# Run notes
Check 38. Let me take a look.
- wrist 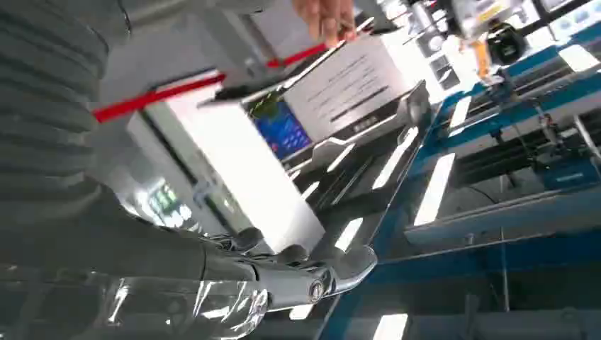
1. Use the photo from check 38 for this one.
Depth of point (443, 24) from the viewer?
1.68 m.
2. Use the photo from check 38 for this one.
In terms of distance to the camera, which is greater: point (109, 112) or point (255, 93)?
Point (255, 93).
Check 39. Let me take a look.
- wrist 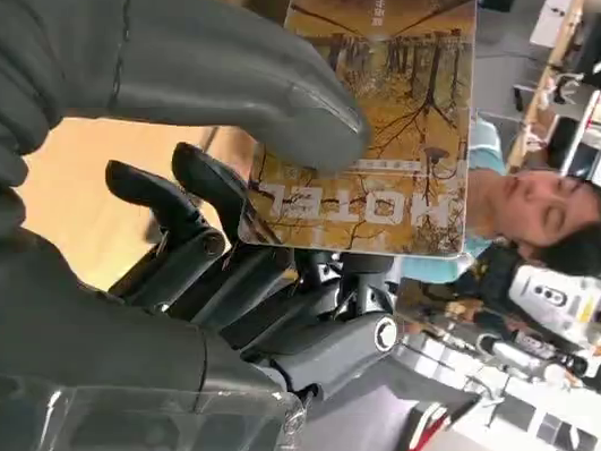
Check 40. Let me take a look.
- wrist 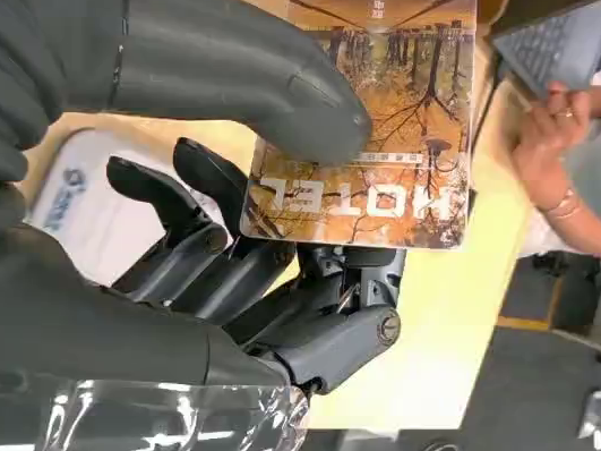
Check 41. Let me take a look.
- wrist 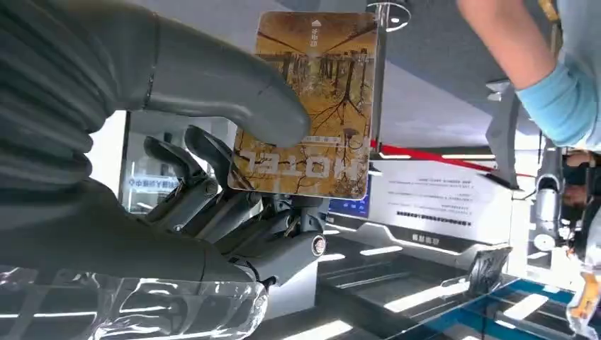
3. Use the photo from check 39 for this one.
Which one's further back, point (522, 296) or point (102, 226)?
Point (522, 296).
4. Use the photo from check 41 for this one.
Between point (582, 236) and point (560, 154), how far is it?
0.38 m.
